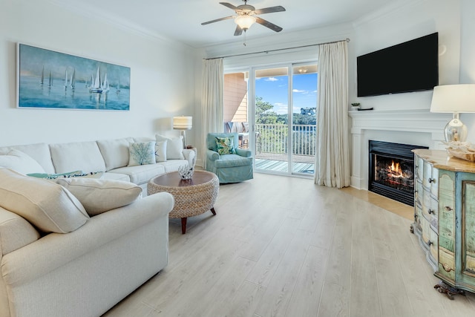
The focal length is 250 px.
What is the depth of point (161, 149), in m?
4.355
